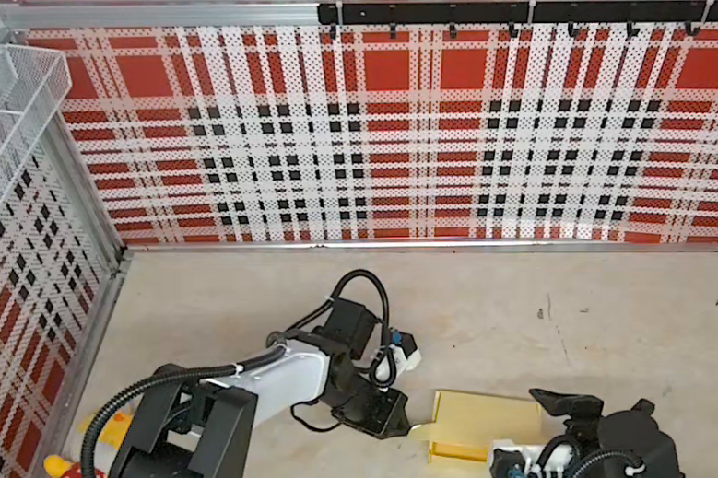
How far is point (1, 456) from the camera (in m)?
0.941
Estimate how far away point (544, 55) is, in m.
0.991
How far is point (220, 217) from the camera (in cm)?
124.2
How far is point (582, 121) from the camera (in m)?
1.089
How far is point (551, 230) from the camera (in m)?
1.272
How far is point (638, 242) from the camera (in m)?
1.268
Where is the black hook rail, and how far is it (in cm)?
(333, 17), 89.8 cm
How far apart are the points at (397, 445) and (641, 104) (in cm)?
65.2
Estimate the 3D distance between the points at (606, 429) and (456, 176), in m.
0.641
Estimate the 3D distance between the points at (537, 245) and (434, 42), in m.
0.464
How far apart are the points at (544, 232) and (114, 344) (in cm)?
78.8
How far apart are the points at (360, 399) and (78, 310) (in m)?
0.607
